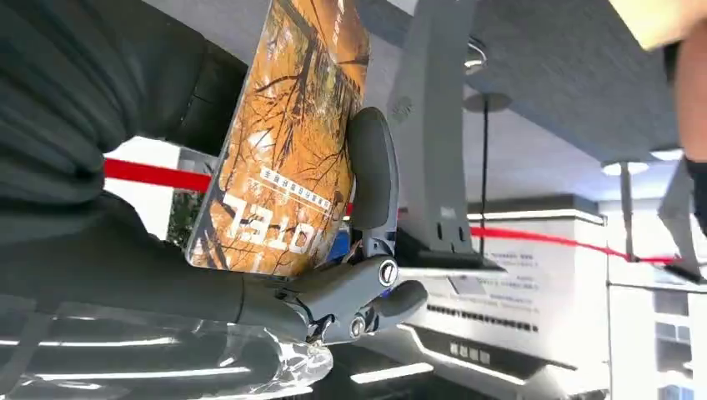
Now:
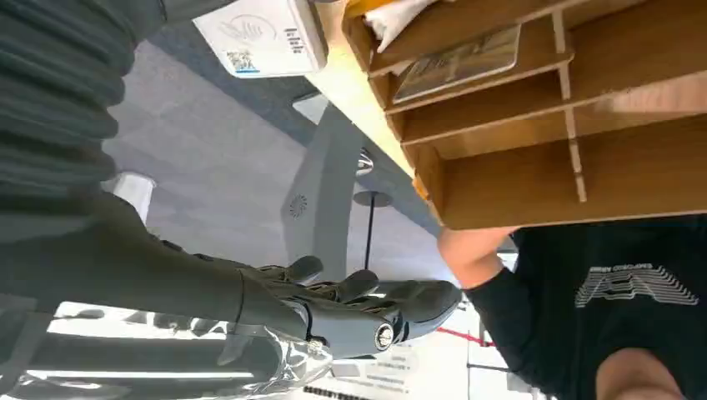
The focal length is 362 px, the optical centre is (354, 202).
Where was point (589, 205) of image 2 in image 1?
out of view
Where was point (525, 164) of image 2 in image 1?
out of view
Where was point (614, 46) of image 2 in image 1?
out of view
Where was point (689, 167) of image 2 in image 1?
out of view
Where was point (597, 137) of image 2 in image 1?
out of view
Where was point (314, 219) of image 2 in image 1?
[422, 120]
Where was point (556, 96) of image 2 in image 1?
out of view
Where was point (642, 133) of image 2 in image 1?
out of view
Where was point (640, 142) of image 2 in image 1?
out of view
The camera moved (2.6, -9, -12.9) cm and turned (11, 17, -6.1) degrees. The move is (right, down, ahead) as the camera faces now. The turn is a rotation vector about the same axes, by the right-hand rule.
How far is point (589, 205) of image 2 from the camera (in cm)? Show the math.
Same point in image 1: out of view, so can't triangulate
Depth by eye: about 23.4 cm
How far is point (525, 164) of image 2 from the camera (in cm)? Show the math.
Same point in image 1: out of view, so can't triangulate
Depth by eye: about 26.7 cm
